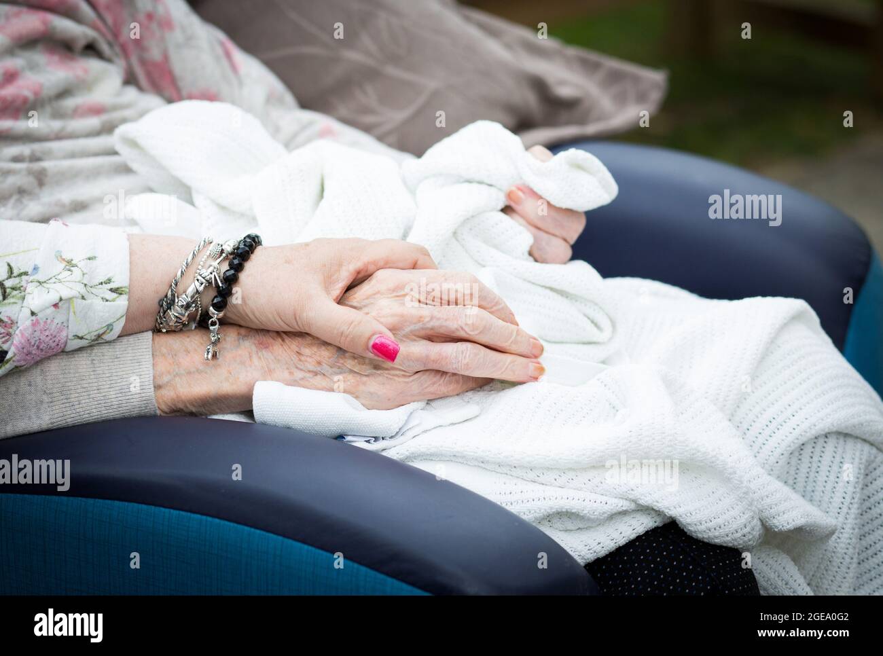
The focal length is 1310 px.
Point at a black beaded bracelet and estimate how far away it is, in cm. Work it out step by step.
Position in the image: (228, 288)
Endpoints: (205, 358), (252, 232)
Apparent size = √((252 − 205)² + (358 − 232)²) = 134 px
True size ≈ 8.0 cm
Depth = focal length × true size / apparent size = 1310 × 8.0 / 134 = 78.2 cm
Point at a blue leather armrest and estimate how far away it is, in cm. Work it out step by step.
Position in the image: (721, 247)
Endpoints: (553, 149), (866, 276)
Apparent size = √((866 − 553)² + (276 − 149)²) = 338 px
True size ≈ 25.4 cm
Depth = focal length × true size / apparent size = 1310 × 25.4 / 338 = 98.4 cm
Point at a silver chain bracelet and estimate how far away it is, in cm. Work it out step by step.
Position in the image: (193, 293)
Endpoints: (162, 332), (231, 239)
Apparent size = √((231 − 162)² + (332 − 239)²) = 116 px
True size ≈ 6.8 cm
Depth = focal length × true size / apparent size = 1310 × 6.8 / 116 = 76.8 cm
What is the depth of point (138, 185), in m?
0.885
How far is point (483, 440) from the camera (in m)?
0.751
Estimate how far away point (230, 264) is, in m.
0.775
